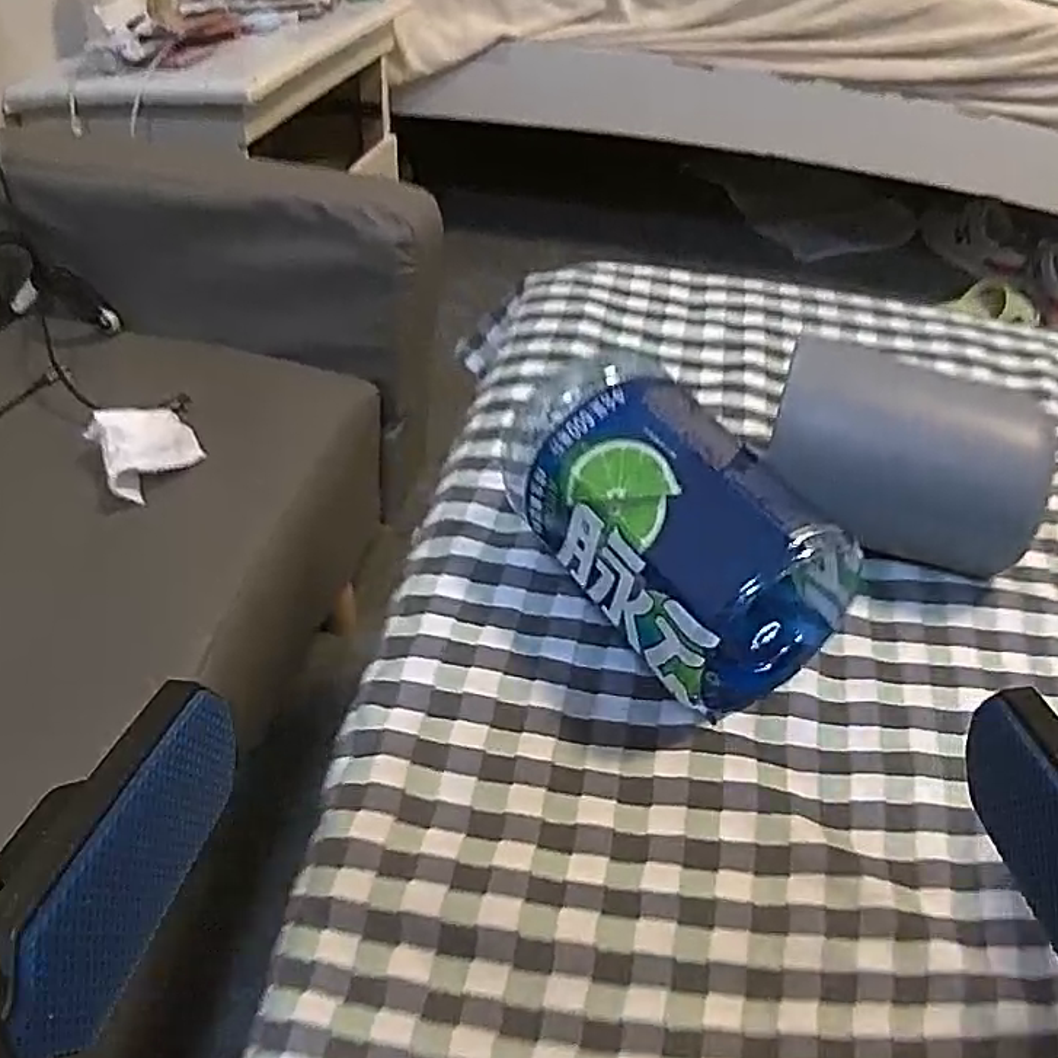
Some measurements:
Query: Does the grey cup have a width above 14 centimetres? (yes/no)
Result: no
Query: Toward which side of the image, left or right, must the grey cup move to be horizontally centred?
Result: left
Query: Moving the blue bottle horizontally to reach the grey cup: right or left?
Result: right
